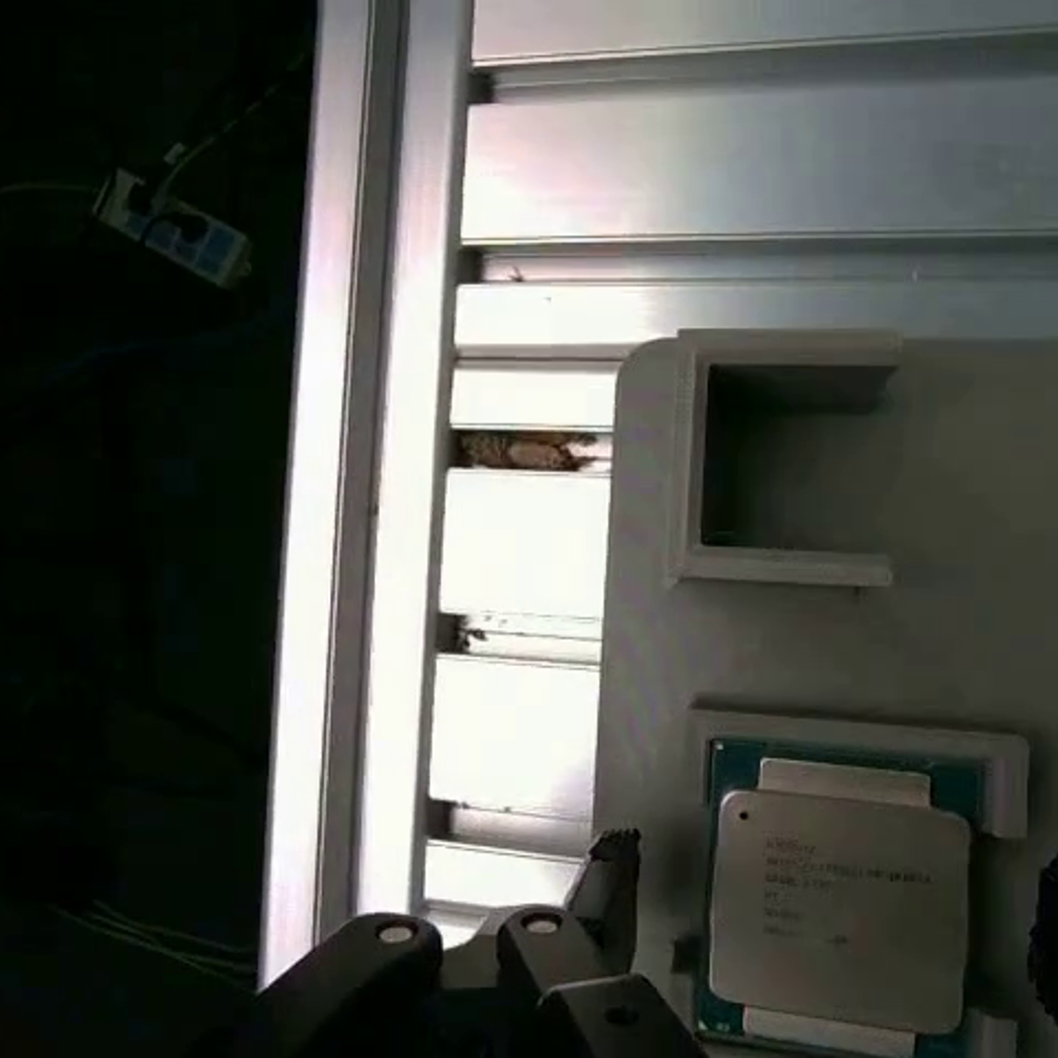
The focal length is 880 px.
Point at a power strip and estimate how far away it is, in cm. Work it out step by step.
Pixel: (221, 252)
Opposite edges: (163, 254), (189, 206)
Span in the image = √((189 - 163)² + (254 - 206)²) = 55 px
Physical span ≈ 6.6 cm
Distance = focal length · physical span / span in the image = 880 · 6.6 / 55 = 105.6 cm
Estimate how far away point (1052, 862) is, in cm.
13.9
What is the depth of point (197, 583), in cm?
100.4
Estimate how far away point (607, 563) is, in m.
0.171
